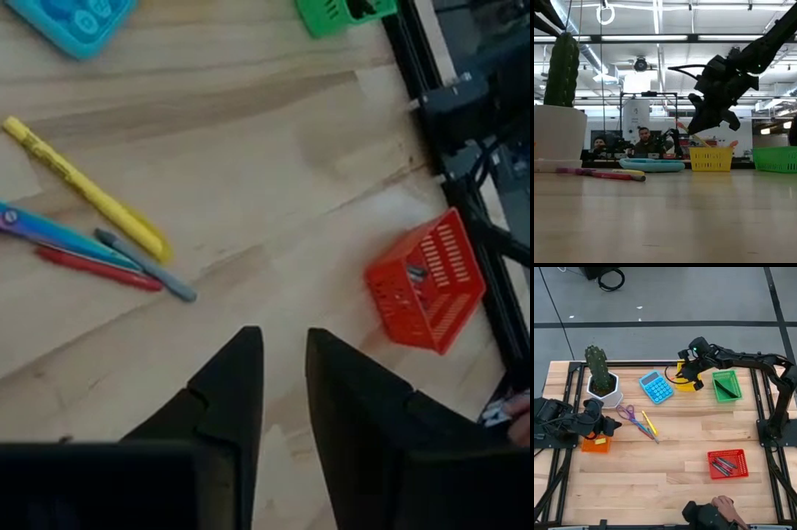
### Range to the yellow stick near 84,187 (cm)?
31.4

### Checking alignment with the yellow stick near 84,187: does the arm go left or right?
left

